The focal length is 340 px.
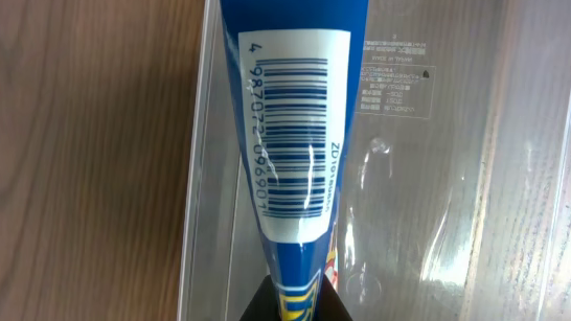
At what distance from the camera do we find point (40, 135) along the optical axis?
0.834ft

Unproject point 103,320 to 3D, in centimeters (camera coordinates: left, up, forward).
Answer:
(13.3, -11.7, 24.3)

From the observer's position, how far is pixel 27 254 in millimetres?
258

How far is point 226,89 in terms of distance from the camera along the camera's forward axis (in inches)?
8.64

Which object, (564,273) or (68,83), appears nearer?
(564,273)

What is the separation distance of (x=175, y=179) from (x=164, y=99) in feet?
0.18

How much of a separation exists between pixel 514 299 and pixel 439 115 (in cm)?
10.9

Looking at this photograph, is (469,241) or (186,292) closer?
(469,241)

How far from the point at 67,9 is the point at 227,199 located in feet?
0.60

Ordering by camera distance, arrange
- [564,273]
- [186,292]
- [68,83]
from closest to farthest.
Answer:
[564,273] → [186,292] → [68,83]

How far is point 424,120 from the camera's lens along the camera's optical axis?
0.19 m

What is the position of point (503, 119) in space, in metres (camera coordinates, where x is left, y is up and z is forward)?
(-0.118, 0.022, 0.183)

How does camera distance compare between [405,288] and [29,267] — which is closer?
[405,288]

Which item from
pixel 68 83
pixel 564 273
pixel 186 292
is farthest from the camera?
pixel 68 83

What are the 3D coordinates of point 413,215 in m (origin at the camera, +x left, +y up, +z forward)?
(-0.074, -0.032, 0.194)

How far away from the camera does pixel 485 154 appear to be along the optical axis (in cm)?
18.5

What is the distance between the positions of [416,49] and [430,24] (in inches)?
0.60

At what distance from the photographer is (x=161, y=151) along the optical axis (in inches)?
9.07

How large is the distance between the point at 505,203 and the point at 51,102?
30.8 cm

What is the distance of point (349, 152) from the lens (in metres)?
0.20

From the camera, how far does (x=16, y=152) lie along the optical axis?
0.26m

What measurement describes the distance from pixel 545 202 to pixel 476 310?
70mm

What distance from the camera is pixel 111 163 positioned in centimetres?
24.0
